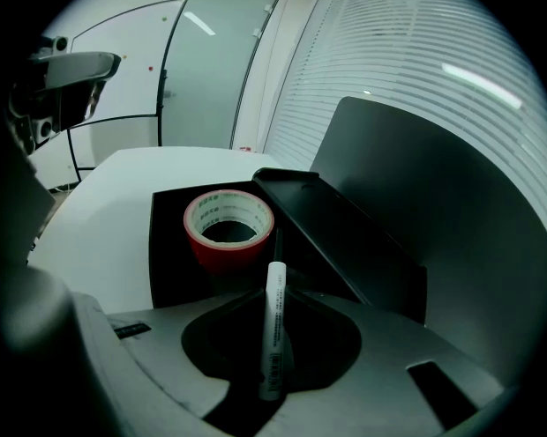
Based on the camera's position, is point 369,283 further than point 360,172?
No

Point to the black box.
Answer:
[170, 251]

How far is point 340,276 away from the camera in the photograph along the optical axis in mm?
93

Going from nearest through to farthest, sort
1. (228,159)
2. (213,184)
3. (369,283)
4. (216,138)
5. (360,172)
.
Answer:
(369,283)
(213,184)
(360,172)
(228,159)
(216,138)

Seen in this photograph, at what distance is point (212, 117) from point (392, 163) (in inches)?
60.09

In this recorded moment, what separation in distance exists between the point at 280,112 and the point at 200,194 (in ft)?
1.775

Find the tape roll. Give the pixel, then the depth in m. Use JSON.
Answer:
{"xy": [229, 225], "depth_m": 0.177}

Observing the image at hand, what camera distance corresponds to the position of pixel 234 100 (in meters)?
1.025

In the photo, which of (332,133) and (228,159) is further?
(228,159)

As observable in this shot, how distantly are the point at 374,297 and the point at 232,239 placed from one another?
161 millimetres

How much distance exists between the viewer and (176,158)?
32.0 cm

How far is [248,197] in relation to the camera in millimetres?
160

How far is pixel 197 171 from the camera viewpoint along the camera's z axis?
292 mm

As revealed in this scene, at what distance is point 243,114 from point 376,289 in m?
1.634

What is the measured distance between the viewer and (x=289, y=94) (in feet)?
1.345

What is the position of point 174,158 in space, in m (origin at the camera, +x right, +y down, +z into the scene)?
(-0.289, -0.176, 0.319)

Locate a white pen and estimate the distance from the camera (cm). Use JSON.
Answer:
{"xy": [273, 321], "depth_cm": 9.1}

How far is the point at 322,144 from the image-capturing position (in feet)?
0.922

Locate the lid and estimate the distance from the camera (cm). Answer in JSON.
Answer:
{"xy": [340, 230], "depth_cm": 13.6}

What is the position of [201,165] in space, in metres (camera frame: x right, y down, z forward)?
(-0.194, -0.144, 0.323)

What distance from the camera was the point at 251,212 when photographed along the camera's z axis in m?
0.167
